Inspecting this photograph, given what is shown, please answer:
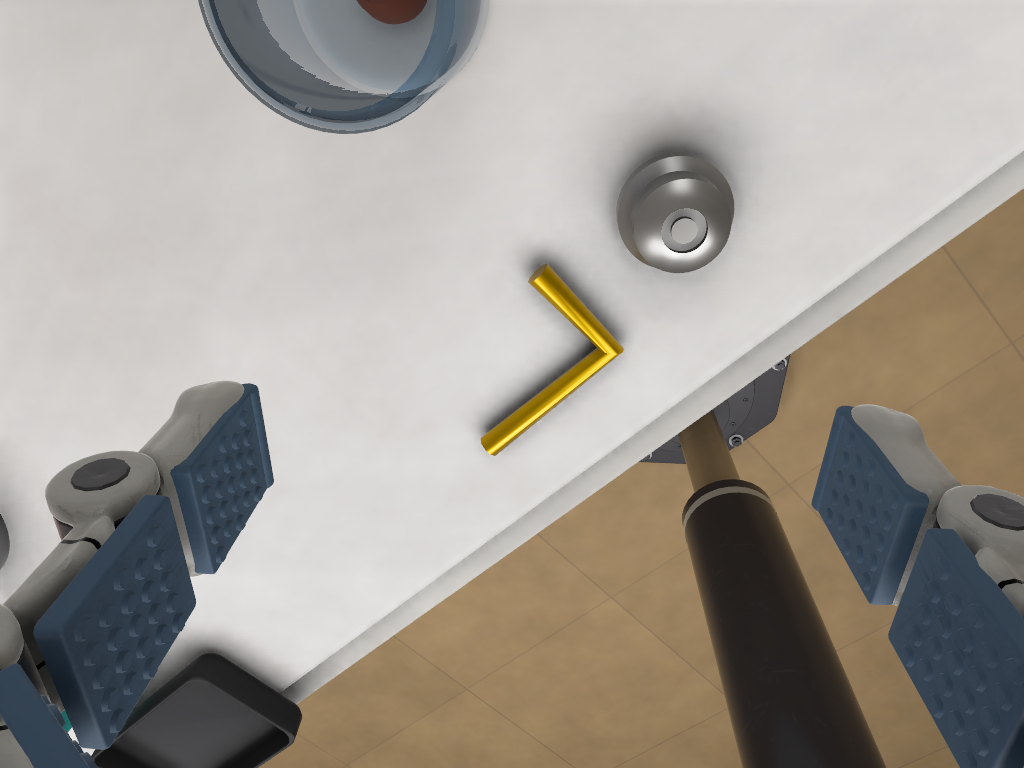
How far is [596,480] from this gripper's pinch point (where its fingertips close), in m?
0.262

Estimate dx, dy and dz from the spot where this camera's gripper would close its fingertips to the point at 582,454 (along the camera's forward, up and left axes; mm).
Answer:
(232, -25, -30)

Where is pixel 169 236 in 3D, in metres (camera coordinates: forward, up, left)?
(0.327, 0.066, 0.154)

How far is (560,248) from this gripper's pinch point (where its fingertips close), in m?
0.195

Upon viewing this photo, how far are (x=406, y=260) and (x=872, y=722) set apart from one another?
1876 millimetres

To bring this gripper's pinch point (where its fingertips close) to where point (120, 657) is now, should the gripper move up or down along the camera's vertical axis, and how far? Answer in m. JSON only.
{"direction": "down", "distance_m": 0.024}

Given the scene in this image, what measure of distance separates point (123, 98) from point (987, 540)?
33.2 cm

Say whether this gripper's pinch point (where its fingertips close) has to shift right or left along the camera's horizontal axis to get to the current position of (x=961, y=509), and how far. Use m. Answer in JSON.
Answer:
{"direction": "right", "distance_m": 0.059}

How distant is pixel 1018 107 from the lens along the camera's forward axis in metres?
0.285

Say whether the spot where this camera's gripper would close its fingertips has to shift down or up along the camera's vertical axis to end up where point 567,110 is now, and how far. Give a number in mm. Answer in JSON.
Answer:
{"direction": "up", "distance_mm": 122}

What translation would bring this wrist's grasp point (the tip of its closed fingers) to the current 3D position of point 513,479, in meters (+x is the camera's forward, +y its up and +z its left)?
(0.242, -0.039, 0.005)

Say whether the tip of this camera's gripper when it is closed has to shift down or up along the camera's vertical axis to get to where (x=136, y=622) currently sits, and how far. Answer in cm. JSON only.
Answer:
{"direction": "down", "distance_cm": 2.1}

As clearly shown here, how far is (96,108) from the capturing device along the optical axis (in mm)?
302

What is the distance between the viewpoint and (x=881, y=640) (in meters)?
1.600

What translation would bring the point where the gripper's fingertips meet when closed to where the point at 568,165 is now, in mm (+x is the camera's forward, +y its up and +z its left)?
(164, 102, -18)

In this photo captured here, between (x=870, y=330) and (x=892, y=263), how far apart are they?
1.028 meters

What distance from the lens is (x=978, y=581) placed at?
0.093 m

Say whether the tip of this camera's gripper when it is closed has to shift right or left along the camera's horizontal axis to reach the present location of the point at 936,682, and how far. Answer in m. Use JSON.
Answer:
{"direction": "right", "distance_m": 0.051}

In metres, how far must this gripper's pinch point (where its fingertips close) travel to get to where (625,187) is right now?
0.191

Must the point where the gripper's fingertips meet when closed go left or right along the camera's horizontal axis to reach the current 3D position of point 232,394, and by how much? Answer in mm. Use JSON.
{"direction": "left", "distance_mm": 55}
